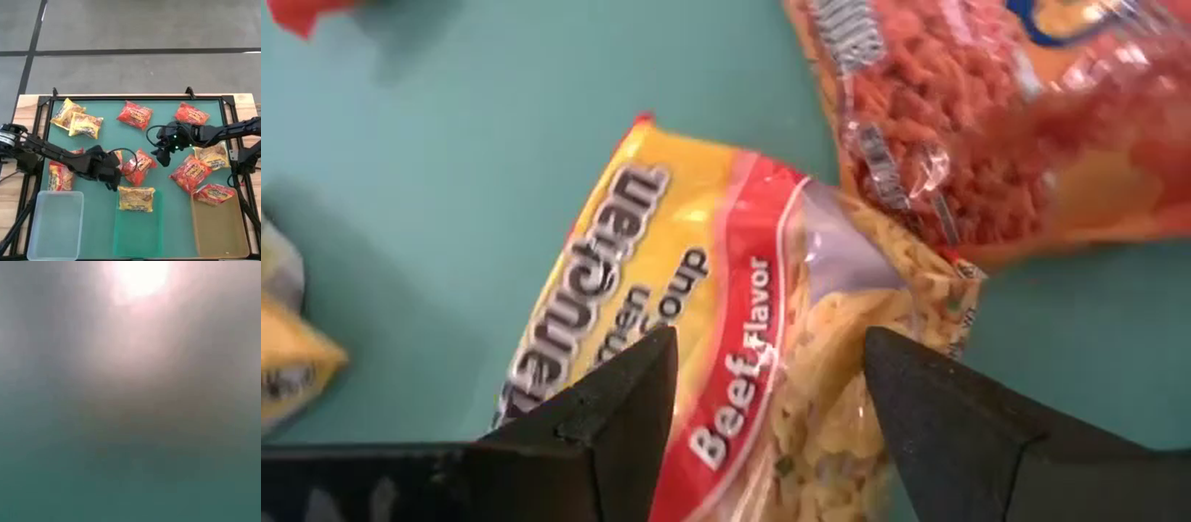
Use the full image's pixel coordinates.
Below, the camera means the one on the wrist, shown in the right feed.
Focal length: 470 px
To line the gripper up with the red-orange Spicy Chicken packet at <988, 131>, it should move 45 millimetres to the right and 48 millimetres up.
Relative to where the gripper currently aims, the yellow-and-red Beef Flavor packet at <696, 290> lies 17 millimetres to the left and 16 millimetres up.
